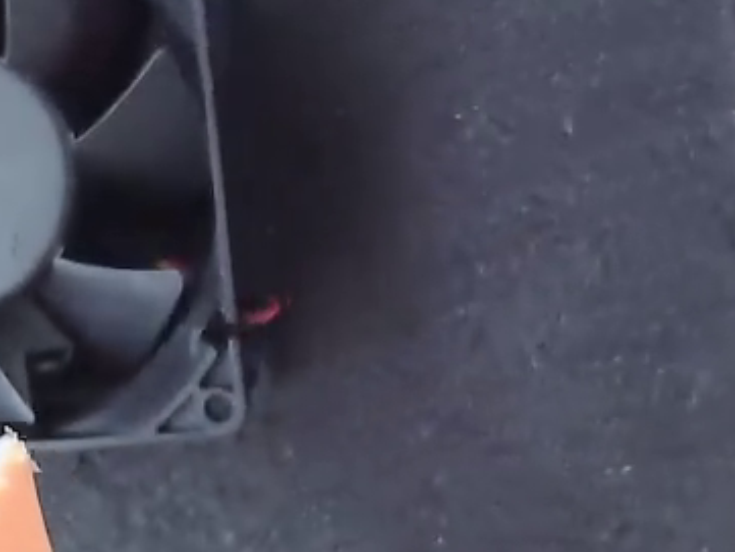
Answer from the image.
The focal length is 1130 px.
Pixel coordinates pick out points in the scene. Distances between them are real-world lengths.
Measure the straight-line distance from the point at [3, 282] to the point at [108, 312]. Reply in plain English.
The point at [3, 282] and the point at [108, 312] sit about 0.8 inches from each other.
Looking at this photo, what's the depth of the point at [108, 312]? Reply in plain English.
The point at [108, 312] sits 7.3 inches from the camera.
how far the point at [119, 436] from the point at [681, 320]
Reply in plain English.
Taking depth into account, the point at [119, 436] and the point at [681, 320] are 4.2 inches apart.
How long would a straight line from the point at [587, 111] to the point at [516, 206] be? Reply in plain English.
The point at [587, 111] and the point at [516, 206] are 0.9 inches apart.
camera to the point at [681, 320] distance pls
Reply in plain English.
From where the picture was taken, the point at [681, 320] is about 8.2 inches away.
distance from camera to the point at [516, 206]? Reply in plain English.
The point at [516, 206] appears at a camera distance of 8.1 inches.
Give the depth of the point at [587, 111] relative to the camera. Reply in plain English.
From the viewpoint of this photo, the point at [587, 111] is 8.0 inches away.
